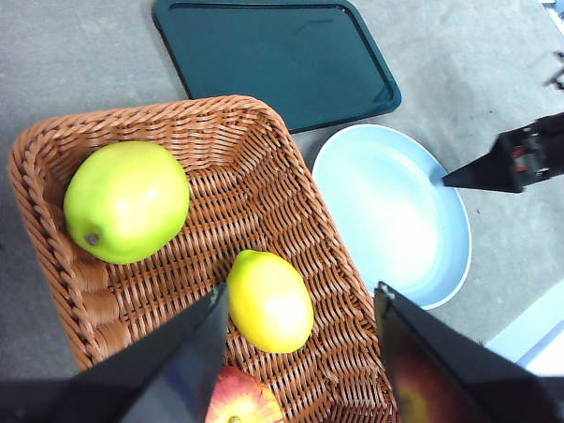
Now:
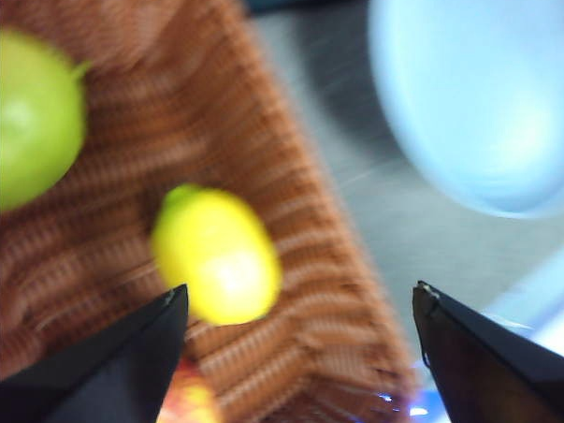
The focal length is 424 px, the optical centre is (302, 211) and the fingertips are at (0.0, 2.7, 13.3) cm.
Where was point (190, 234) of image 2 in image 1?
[257, 280]
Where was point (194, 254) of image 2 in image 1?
[259, 295]
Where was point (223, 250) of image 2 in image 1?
[281, 292]
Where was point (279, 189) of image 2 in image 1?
[311, 253]
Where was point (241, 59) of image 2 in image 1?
[294, 159]
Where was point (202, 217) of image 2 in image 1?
[265, 268]
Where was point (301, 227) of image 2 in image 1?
[328, 281]
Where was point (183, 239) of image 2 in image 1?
[253, 284]
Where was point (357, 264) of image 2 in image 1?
[366, 308]
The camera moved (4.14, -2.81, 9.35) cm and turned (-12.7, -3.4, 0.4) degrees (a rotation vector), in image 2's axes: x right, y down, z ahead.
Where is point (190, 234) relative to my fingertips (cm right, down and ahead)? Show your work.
Match in image 1: (257, 280)
Lens distortion: small
Without the rotation = (257, 280) rotated by (12.7, 3.4, -0.4) degrees = (283, 185)
Disparity in x = 283 − 190 = 93 px
Pixels from centre = 283 − 302 = -19 px
Depth = (focal length × move right − pixels from centre × move ahead) / disparity = (424 × 4.14 − (-19) × 9.35) / 93 = (1755.36 − (-177.65)) / 93 = 1933.01 / 93 = 20.8 cm
Right of the camera = (x − centre x) × depth / focal length = (190 − 302) × 20.8 / 424 = -5.5 cm
Down from the camera = (y − centre y) × depth / focal length = (234 − 211) × 20.8 / 424 = 1.1 cm
Offset = (right, down, depth) − fingertips = (-5.5, 1.1, 20.8) − (0.0, 2.7, 13.3) = (-5.5, -1.6, 7.5) cm
If I closed now, would that point be between the fingertips? no
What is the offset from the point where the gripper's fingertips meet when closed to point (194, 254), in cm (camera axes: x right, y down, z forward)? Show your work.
Match in image 1: (259, 295)
Lens distortion: small
Without the rotation = (259, 295) rotated by (12.7, 3.4, -0.4) degrees = (285, 200)
Disparity in x = 285 − 194 = 91 px
Pixels from centre = 285 − 302 = -17 px
Depth = (focal length × move right − pixels from centre × move ahead) / disparity = (424 × 4.14 − (-17) × 9.35) / 91 = (1755.36 − (-158.95)) / 91 = 1914.31 / 91 = 21.0 cm
Right of the camera = (x − centre x) × depth / focal length = (194 − 302) × 21.0 / 424 = -5.3 cm
Down from the camera = (y − centre y) × depth / focal length = (254 − 211) × 21.0 / 424 = 2.1 cm
Offset = (right, down, depth) − fingertips = (-5.3, 2.1, 21.0) − (0.0, 2.7, 13.3) = (-5.3, -0.6, 7.7) cm
If I closed now, would that point be between the fingertips? no
